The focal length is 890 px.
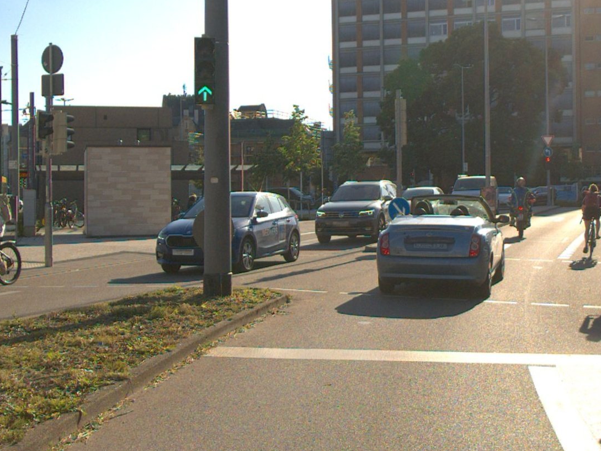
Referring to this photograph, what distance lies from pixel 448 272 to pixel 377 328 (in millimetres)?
2606

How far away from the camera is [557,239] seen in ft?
83.6

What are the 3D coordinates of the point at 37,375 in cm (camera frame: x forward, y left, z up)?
(674, 196, -106)

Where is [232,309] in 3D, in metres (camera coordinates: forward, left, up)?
(10.29, 0.77, -0.92)

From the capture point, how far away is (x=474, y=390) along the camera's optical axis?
6975mm

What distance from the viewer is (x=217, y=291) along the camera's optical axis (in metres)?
11.3

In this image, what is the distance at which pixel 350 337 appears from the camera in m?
9.18

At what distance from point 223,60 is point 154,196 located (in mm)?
18606

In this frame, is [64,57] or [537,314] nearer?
[537,314]

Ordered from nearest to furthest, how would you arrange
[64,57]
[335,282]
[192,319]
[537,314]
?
1. [192,319]
2. [537,314]
3. [335,282]
4. [64,57]

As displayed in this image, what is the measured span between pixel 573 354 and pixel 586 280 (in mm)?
6830

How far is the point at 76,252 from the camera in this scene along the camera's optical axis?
22.5 metres

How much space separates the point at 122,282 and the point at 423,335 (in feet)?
23.5

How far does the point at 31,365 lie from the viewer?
7025 millimetres

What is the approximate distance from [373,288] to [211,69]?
14.5ft

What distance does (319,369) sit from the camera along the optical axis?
754 centimetres

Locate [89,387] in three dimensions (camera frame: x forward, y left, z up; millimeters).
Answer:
(6418, 1496, -1095)

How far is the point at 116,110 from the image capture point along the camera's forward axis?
217ft

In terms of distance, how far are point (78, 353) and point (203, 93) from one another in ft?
14.1

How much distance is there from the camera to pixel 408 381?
727 centimetres

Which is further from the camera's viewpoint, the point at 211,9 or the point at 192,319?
the point at 211,9

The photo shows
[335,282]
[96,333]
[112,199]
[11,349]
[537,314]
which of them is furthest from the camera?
[112,199]

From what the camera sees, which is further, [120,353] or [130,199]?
[130,199]
